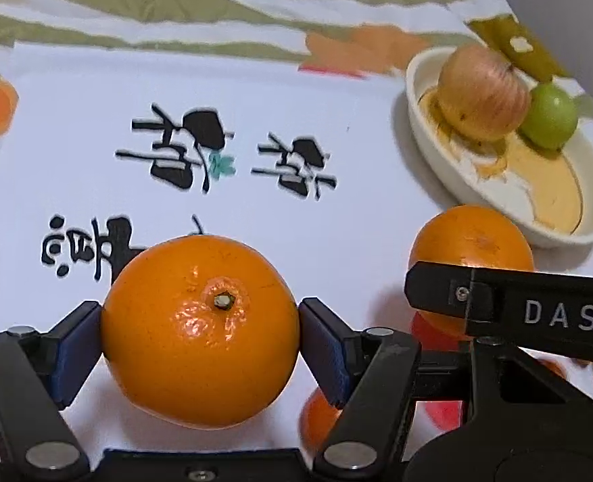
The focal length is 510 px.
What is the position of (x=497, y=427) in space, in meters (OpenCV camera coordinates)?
(0.032, 0.029, 0.071)

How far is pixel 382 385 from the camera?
0.289ft

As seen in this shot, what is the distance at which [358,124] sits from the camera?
0.352 m

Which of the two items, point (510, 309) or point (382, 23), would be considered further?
point (382, 23)

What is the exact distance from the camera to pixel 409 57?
2.543 feet

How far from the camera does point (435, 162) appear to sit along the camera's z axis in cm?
31.8

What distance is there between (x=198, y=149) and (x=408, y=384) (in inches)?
9.24

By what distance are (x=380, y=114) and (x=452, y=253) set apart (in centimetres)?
19.5

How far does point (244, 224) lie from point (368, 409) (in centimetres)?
20.1

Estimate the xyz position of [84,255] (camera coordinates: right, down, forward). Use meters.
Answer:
(-0.103, 0.008, 0.231)

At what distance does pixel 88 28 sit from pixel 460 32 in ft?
2.089

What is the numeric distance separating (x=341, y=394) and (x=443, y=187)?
0.255 metres

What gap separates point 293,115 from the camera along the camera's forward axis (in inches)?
13.29

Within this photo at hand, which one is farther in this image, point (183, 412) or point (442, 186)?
point (442, 186)

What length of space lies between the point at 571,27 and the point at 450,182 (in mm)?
1115

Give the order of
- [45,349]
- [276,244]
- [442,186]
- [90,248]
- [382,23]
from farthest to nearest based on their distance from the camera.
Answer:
1. [382,23]
2. [442,186]
3. [276,244]
4. [90,248]
5. [45,349]

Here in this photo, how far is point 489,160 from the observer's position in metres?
0.368

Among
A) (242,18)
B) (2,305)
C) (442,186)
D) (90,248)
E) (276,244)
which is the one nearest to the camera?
(2,305)

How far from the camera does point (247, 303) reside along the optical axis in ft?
0.435

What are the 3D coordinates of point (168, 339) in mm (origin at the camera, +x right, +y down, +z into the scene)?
(-32, 25, 124)

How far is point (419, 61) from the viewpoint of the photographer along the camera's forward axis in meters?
0.364

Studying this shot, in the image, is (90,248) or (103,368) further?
(90,248)

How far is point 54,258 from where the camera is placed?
225mm
